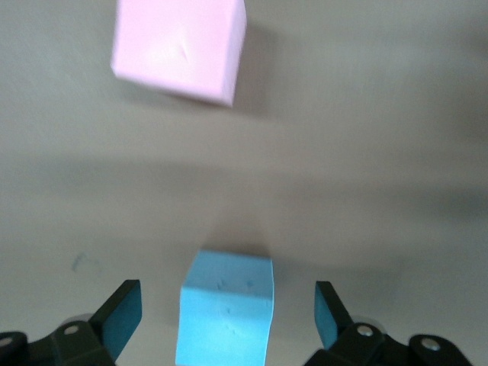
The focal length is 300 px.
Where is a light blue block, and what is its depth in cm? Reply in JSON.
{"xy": [227, 290], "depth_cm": 19.3}
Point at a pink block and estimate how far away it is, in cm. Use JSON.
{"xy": [178, 47], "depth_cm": 15.7}
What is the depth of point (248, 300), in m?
0.187
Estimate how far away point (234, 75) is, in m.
0.200
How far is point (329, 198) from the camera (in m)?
0.229
